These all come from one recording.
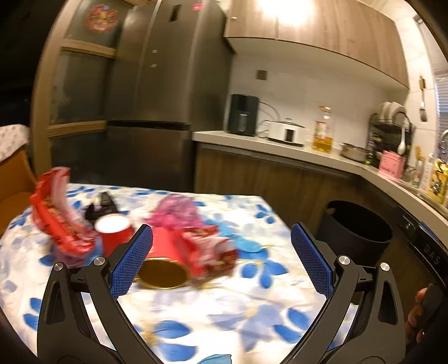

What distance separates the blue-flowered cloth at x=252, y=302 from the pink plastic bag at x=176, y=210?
20.2 centimetres
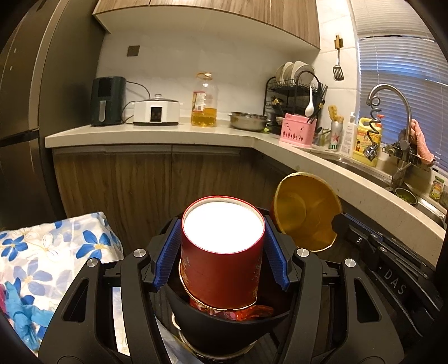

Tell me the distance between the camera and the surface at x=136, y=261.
6.6 centimetres
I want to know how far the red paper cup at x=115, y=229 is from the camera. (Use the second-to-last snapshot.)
18.1 centimetres
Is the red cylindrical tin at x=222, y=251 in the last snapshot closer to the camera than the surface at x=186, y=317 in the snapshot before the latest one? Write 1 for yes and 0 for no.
1
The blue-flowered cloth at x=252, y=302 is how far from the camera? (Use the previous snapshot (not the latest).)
19.6 centimetres
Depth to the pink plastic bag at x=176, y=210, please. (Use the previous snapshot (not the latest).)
29.6 centimetres
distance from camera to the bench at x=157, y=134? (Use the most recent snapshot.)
61.2 centimetres
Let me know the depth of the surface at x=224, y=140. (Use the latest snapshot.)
69.1 centimetres
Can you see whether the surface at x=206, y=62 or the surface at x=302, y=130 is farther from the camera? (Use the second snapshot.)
the surface at x=206, y=62
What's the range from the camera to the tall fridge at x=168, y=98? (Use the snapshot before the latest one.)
81.8 centimetres
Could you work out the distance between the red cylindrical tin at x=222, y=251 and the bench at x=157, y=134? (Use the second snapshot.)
62.3 centimetres
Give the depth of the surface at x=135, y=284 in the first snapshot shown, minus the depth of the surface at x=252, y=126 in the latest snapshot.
-85.6 centimetres
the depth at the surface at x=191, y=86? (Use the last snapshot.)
106.8 centimetres
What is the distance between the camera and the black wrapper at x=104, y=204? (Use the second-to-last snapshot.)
25.0 centimetres
